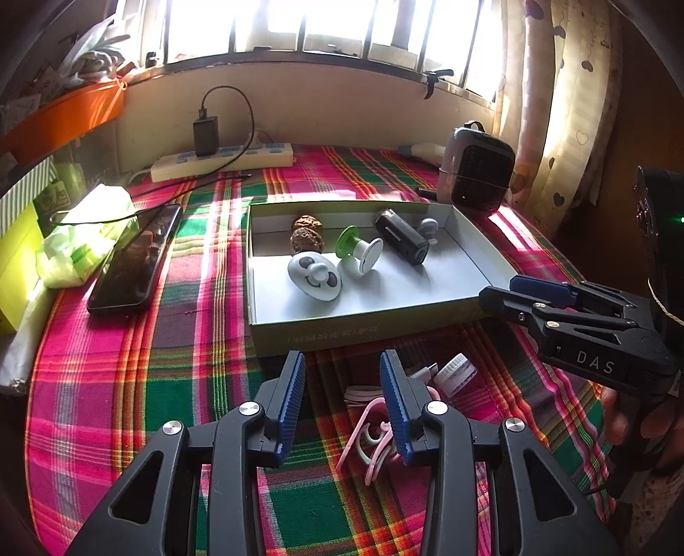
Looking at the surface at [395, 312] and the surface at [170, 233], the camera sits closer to the surface at [395, 312].
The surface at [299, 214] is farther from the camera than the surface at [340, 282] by 5 centimetres.
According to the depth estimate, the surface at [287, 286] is 21 centimetres from the camera.
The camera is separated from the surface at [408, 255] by 25 centimetres.
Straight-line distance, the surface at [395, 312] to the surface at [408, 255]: 10 centimetres.
